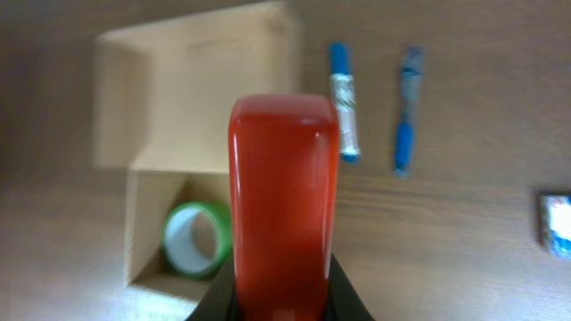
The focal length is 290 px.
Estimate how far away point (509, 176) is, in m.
0.288
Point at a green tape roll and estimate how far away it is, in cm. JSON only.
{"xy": [194, 266], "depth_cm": 36.8}
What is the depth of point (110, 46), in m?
0.295
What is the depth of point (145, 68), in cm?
31.9
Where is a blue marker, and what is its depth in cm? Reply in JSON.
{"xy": [342, 77], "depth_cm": 33.5}
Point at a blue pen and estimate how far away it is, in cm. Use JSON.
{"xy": [413, 61], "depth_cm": 32.0}
